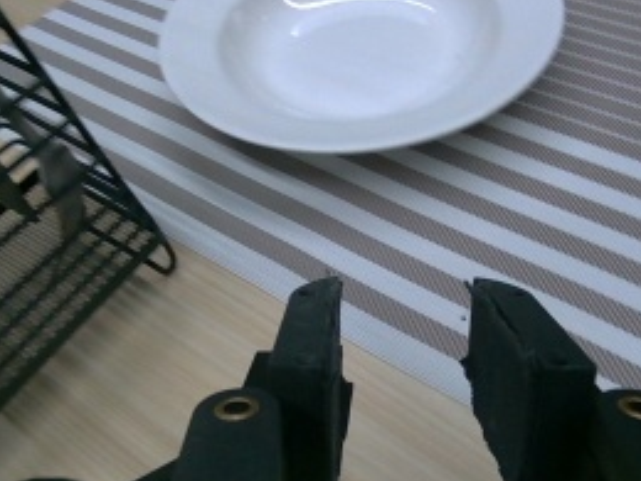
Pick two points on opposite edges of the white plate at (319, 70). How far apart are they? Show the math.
True span ≈ 18.2 cm
Opposite edges: (163, 71), (541, 71)
Span in the image = 541 - 163 = 378 px
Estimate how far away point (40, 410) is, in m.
0.215
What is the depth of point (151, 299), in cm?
23.9
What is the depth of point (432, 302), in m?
0.225
